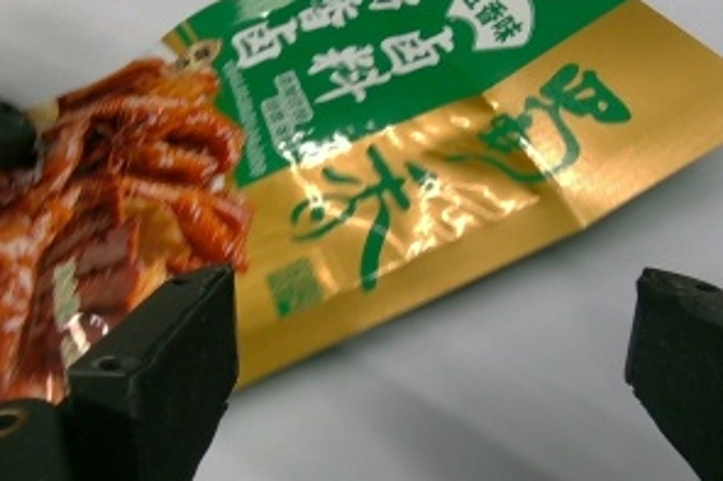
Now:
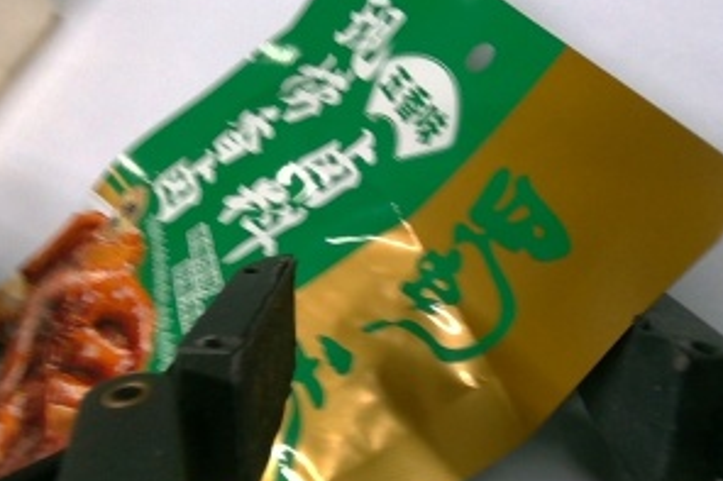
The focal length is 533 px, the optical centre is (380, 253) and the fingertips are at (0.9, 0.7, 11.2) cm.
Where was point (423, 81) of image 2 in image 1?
out of view
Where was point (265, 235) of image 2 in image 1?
[353, 88]
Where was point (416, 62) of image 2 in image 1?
out of view
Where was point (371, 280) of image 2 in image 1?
[452, 127]
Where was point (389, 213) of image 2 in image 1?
[467, 85]
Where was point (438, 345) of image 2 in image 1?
[510, 172]
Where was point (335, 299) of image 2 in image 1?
[419, 137]
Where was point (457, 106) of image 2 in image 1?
[532, 19]
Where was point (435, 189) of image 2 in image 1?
[510, 72]
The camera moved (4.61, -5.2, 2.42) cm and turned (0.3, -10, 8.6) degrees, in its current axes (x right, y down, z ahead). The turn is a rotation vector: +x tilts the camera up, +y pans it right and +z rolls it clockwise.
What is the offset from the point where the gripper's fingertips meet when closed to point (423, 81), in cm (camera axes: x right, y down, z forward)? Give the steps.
In image 1: out of view, so can't triangulate
Depth by eye ≈ 16.4 cm
Right of the camera = (x - centre x) · depth / focal length = (423 - 380) · 16.4 / 533 = 1.3 cm
Down from the camera = (y - centre y) · depth / focal length = (81 - 253) · 16.4 / 533 = -5.3 cm
From the fingertips = (right, down, depth) - fingertips = (1.3, -5.3, 16.4) - (0.9, 0.7, 11.2) = (0.4, -6.0, 5.2) cm
Between the fingers? no
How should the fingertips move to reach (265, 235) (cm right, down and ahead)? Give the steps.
In image 1: (353, 88)
Lens distortion: small
With the camera's turn undone = (353, 88) rotated by (-0.3, 10, -8.6) degrees = (422, 90)
Shift in x = 422 - 265 = 157 px
Pixels from centre = 422 - 380 = 42 px
Depth = (focal length · move right - pixels from centre · move ahead) / shift = (533 · 4.61 - 42 · 2.42) / 157 = (2457.13 - 101.64) / 157 = 2355.49 / 157 = 15.0 cm
Right of the camera = (x - centre x) · depth / focal length = (265 - 380) · 15.0 / 533 = -3.2 cm
Down from the camera = (y - centre y) · depth / focal length = (235 - 253) · 15.0 / 533 = -0.5 cm
From the fingertips = (right, down, depth) - fingertips = (-3.2, -0.5, 15.0) - (0.9, 0.7, 11.2) = (-4.1, -1.2, 3.8) cm
Between the fingers? no
